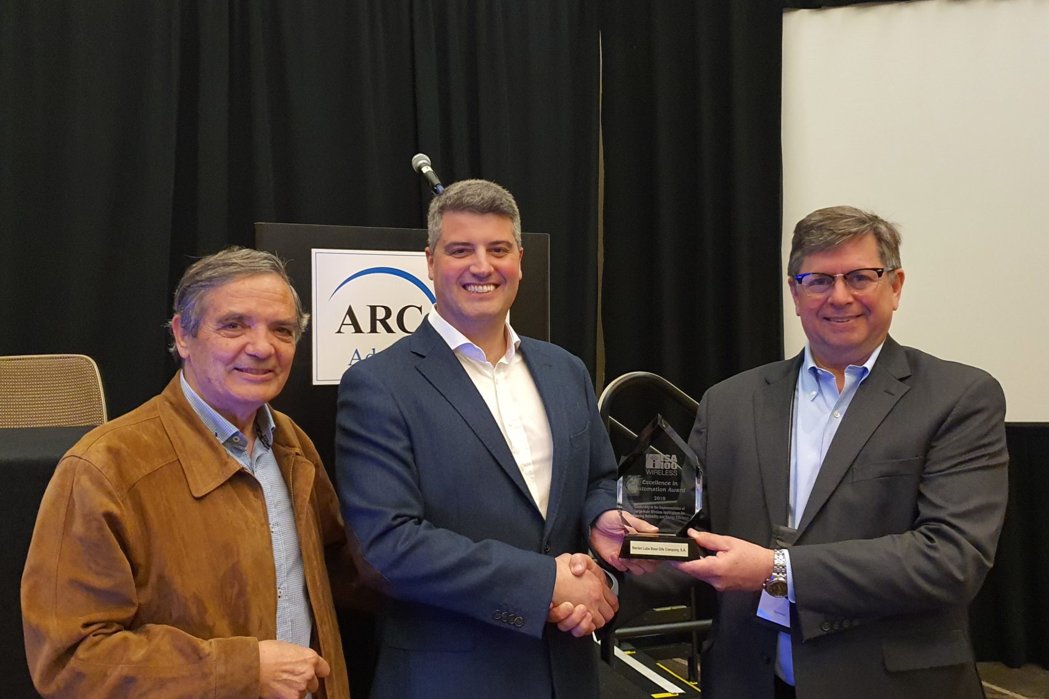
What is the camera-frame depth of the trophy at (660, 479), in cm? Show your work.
Edge pixels: (657, 414), (657, 560)
Real size across the view ≈ 20.9 cm
Size in the image = 560 − 414 = 146 px
Focal length ≈ 960 px
Depth = focal length × real size ÷ size in the image = 960 × 20.9 ÷ 146 = 137.4 cm
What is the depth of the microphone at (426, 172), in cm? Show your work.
Edge pixels: (416, 153), (437, 195)
Real size across the view ≈ 12.0 cm
Size in the image = √((437 − 416)² + (195 − 153)²) = 47 px
Depth = focal length × real size ÷ size in the image = 960 × 12.0 ÷ 47 = 245.1 cm
